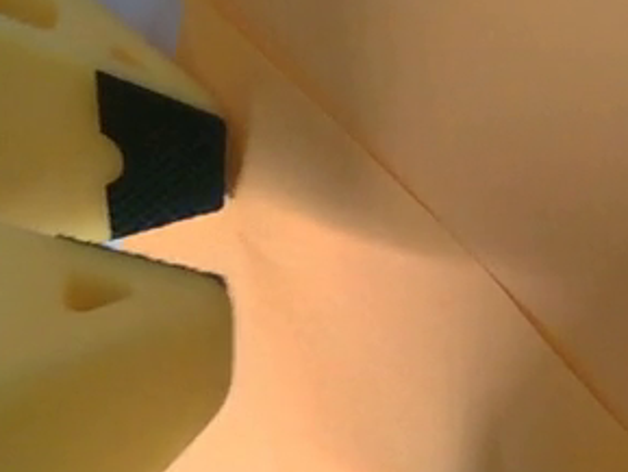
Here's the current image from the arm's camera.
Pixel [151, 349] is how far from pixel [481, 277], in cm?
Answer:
Roughly 3.4 cm in a straight line.
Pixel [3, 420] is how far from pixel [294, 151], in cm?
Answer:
Roughly 5.1 cm in a straight line.
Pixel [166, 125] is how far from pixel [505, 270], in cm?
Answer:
Roughly 4.6 cm in a straight line.
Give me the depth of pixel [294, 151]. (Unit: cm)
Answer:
The camera is 10.5 cm from pixel [294, 151].
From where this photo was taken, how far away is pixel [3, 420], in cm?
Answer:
6.3 cm or so.
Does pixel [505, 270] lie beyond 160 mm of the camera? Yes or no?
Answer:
no
